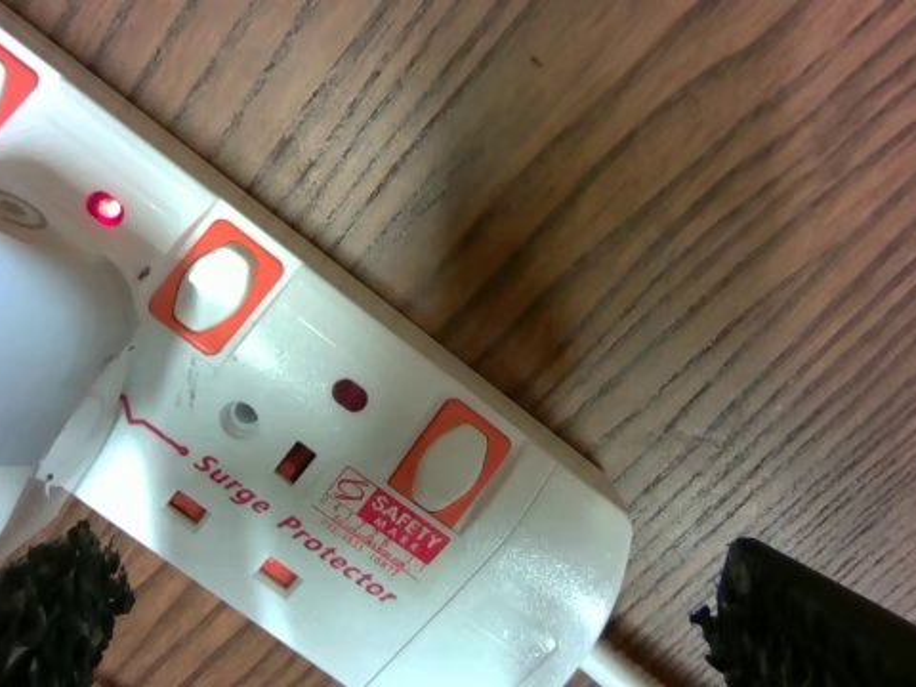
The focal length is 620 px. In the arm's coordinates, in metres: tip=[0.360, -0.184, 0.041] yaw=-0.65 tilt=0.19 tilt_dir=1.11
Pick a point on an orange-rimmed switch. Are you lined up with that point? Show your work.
Orange-rimmed switch: pixel (455, 458)
Where the gripper would land: (426, 494)
Offset right in the picture ≈ 0.005 m
Offset up in the picture ≈ 0.006 m
Picture right, in the arm's axes = (cos(yaw), sin(yaw)) = (cos(-0.65), sin(-0.65)) = (0.796, -0.605)
Picture up, in the arm's axes = (-sin(yaw), cos(yaw)) = (0.605, 0.796)
Move = offset right * picture right + offset up * picture up = 0.005 * (0.796, -0.605) + 0.006 * (0.605, 0.796) = (0.008, 0.002) m
New position = tip + move = (0.360, -0.184) + (0.008, 0.002) = (0.368, -0.182) m
Distance to move = sqrt(0.008^2 + 0.002^2) = 0.008 m
Lined up (within 0.02 m)? 0.008 < 0.02, so yes
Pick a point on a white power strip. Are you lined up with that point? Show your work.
White power strip: pixel (319, 466)
Where the gripper would land: (426, 494)
Offset right in the picture ≈ -0.021 m
Offset up in the picture ≈ 0.006 m
Picture right, in the arm's axes = (cos(yaw), sin(yaw)) = (cos(-0.65), sin(-0.65)) = (0.796, -0.605)
Picture up, in the arm's axes = (-sin(yaw), cos(yaw)) = (0.605, 0.796)
Move = offset right * picture right + offset up * picture up = -0.021 * (0.796, -0.605) + 0.006 * (0.605, 0.796) = (-0.013, 0.017) m
New position = tip + move = (0.360, -0.184) + (-0.013, 0.017) = (0.347, -0.167) m
Distance to move = sqrt((-0.013)^2 + 0.017^2) = 0.021 m
Lined up (within 0.02 m)? 0.021 >= 0.02, so no
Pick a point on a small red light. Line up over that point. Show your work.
Small red light: pixel (107, 210)
Where the gripper would land: (426, 494)
Offset right in the picture ≈ -0.058 m
Offset up in the picture ≈ 0.053 m
Picture right, in the arm's axes = (cos(yaw), sin(yaw)) = (cos(-0.65), sin(-0.65)) = (0.796, -0.605)
Picture up, in the arm's axes = (-sin(yaw), cos(yaw)) = (0.605, 0.796)
Move = offset right * picture right + offset up * picture up = -0.058 * (0.796, -0.605) + 0.053 * (0.605, 0.796) = (-0.014, 0.077) m
New position = tip + move = (0.360, -0.184) + (-0.014, 0.077) = (0.346, -0.107) m
Distance to move = sqrt((-0.014)^2 + 0.077^2) = 0.078 m
Lined up before the move (within 0.02 m)? 0.078 >= 0.02, so no
